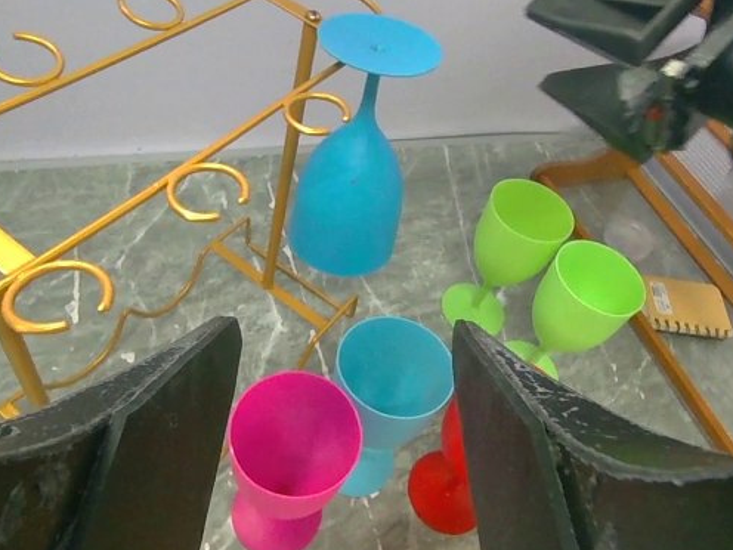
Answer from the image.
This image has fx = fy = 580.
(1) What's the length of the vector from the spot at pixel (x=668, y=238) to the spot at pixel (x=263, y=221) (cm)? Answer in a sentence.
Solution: From the spot at pixel (x=668, y=238) to the spot at pixel (x=263, y=221) it is 56.0 centimeters.
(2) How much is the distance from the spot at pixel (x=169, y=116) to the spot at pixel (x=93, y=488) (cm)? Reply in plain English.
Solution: Straight-line distance, the spot at pixel (x=169, y=116) to the spot at pixel (x=93, y=488): 70.0 centimeters.
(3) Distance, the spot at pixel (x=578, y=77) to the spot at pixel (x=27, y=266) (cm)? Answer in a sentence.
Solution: From the spot at pixel (x=578, y=77) to the spot at pixel (x=27, y=266) it is 33.4 centimeters.
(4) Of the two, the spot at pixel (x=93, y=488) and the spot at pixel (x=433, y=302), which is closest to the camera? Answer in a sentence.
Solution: In the comparison between the spot at pixel (x=93, y=488) and the spot at pixel (x=433, y=302), the closer to the camera is the spot at pixel (x=93, y=488).
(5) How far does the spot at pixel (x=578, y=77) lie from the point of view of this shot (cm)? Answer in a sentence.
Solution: The depth of the spot at pixel (x=578, y=77) is 37.3 centimeters.
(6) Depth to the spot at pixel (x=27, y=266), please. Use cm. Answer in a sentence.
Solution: From the look of it, the spot at pixel (x=27, y=266) is 20.1 centimeters from the camera.
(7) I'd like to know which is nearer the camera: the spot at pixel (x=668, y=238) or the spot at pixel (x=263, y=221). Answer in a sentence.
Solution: From the camera's viewpoint, the closer of the spot at pixel (x=668, y=238) and the spot at pixel (x=263, y=221) is the spot at pixel (x=263, y=221).
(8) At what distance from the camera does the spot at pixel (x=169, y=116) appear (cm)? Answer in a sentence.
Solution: From the lens, the spot at pixel (x=169, y=116) is about 70.5 centimeters away.
